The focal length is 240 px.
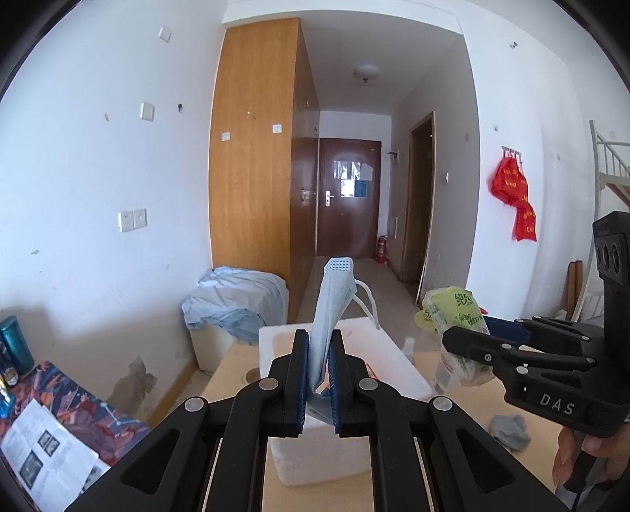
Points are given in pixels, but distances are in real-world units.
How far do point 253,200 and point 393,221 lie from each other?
2.568 meters

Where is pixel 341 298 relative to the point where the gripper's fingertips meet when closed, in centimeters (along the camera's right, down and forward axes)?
(1.4, -2.2, 0.1)

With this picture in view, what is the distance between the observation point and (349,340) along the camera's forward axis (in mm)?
334

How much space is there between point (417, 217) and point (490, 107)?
174.3 centimetres

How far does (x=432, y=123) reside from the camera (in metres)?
1.857

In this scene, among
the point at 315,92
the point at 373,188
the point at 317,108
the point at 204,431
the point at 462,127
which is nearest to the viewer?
the point at 204,431

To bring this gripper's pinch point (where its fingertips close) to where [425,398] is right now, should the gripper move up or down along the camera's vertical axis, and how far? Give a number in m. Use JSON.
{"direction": "down", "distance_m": 0.093}

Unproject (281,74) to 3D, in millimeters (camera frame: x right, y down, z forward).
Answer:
(-235, -1352, 1218)

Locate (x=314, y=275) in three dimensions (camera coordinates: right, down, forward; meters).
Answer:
(-0.022, 0.010, 3.286)

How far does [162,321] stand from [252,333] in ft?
1.657

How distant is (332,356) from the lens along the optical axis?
0.096m

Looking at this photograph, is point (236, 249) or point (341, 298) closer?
point (341, 298)

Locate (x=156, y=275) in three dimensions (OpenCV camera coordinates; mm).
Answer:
(-811, 3, 1044)

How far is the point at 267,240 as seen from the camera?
161.0 cm

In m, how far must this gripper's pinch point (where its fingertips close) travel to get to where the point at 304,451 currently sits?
0.159

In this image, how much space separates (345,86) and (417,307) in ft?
9.219

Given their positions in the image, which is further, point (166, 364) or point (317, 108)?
point (317, 108)

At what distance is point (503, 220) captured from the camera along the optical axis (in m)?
1.322

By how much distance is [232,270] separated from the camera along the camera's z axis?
1629 millimetres

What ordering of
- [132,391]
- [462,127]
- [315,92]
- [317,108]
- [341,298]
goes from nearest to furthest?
[341,298]
[132,391]
[462,127]
[315,92]
[317,108]

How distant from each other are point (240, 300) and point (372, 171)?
10.744ft

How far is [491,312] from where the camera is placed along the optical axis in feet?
5.105

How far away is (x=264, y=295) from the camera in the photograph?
139.6 centimetres

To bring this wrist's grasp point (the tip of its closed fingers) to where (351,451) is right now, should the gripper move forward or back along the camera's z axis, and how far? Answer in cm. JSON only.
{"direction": "forward", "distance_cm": 8.5}

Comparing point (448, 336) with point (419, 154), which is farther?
point (419, 154)

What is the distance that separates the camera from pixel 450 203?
1.732 metres

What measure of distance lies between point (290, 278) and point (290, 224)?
0.378 metres
